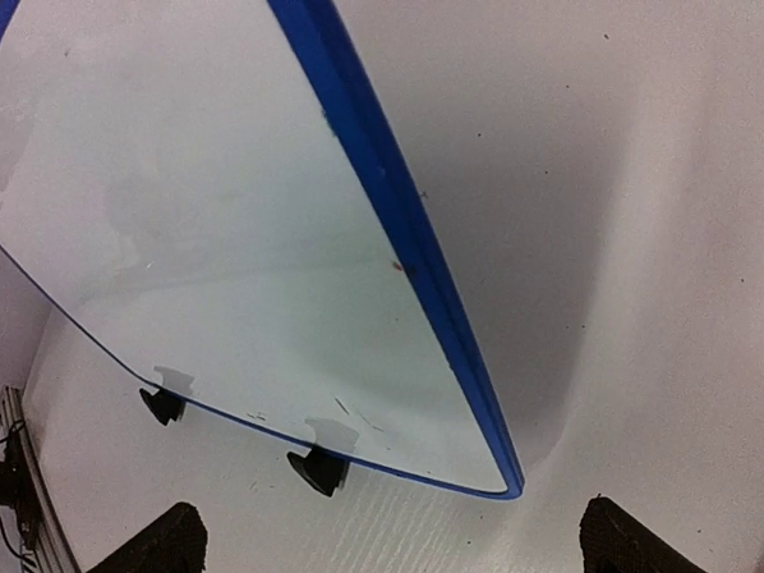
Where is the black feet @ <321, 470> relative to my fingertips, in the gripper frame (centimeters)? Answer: Move the gripper 3.8 cm to the left, 7.6 cm down and 8.9 cm forward.
